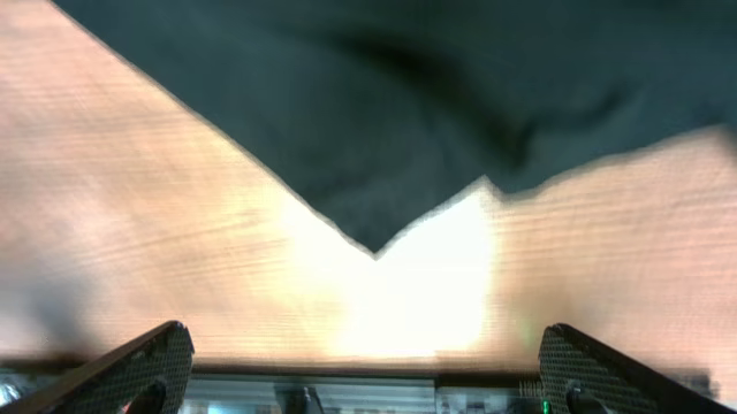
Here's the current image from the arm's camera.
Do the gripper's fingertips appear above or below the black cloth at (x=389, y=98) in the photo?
Below
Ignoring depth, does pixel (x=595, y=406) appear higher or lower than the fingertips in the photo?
Lower
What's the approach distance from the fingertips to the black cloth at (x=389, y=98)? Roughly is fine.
15 cm
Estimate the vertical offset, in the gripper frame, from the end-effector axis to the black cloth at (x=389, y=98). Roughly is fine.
Up 4 cm
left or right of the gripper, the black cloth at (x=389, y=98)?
Right
